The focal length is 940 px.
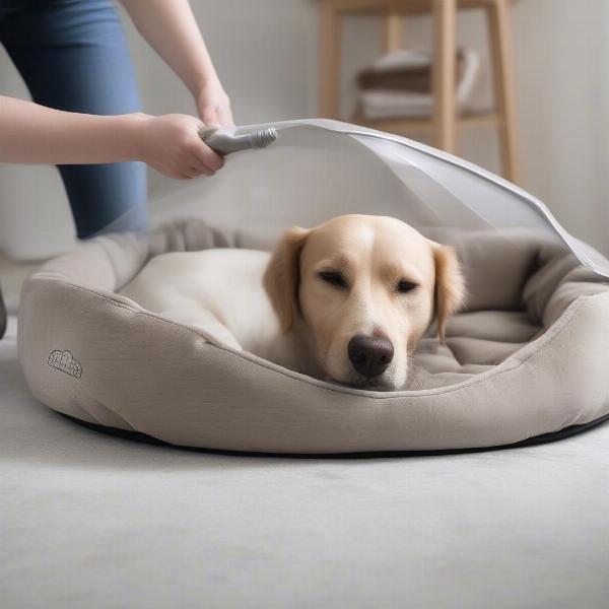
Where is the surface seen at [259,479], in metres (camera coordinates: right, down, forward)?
(-0.05, 0.21, 1.11)

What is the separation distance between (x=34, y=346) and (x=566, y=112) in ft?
8.23

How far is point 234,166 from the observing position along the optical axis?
1363 millimetres

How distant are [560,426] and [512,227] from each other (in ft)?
1.01

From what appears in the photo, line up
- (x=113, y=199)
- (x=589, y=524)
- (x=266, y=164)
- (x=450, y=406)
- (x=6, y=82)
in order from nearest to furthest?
(x=589, y=524) → (x=450, y=406) → (x=266, y=164) → (x=113, y=199) → (x=6, y=82)

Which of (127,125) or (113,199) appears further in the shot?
(113,199)

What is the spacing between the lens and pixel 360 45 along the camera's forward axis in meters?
3.62

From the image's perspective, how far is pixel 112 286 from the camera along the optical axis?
1.60 meters

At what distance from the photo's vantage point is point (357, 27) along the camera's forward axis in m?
3.60

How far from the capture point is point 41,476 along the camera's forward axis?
3.71 ft

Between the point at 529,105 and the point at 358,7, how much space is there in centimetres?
77

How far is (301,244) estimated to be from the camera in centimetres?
138

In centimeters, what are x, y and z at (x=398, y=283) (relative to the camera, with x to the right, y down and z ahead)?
(13, -3, 129)

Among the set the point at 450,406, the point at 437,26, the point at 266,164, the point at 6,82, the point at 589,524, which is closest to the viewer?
the point at 589,524

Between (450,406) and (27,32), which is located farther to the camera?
(27,32)

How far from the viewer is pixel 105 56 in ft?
6.71

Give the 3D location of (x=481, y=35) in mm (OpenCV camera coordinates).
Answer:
(652, -992, 3457)

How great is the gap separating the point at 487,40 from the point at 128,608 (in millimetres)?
3040

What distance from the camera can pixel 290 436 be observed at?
116cm

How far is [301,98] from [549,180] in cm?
100

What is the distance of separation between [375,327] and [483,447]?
8.4 inches

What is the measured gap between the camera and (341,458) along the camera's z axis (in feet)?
3.93

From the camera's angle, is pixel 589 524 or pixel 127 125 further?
pixel 127 125
